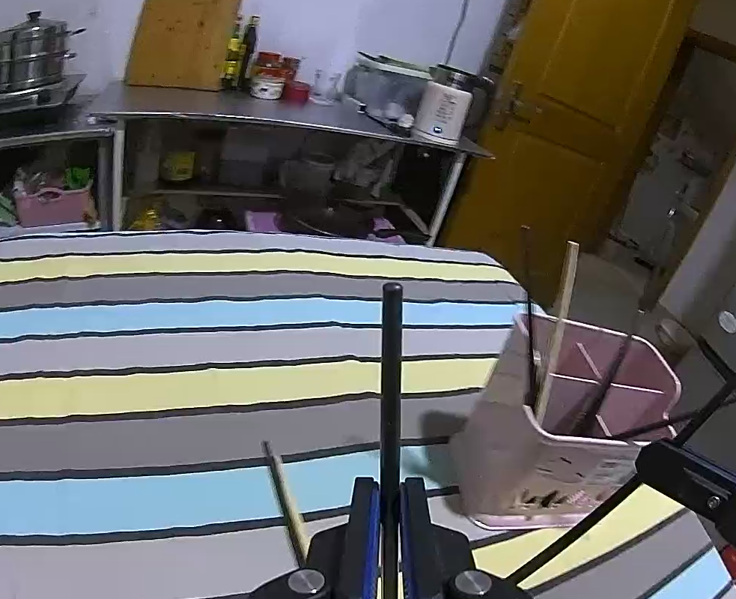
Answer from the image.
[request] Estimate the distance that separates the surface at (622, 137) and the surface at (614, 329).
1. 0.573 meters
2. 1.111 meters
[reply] 2
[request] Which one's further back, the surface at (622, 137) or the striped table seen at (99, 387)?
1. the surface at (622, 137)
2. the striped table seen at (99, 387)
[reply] 1
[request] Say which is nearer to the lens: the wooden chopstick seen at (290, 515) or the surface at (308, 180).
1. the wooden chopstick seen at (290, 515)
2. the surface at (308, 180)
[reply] 1
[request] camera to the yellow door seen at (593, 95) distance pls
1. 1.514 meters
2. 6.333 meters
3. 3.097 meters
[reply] 1
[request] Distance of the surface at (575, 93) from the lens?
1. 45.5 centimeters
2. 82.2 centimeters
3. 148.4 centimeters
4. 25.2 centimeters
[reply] 3
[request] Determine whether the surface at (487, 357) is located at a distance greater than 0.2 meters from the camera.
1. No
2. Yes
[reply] 2
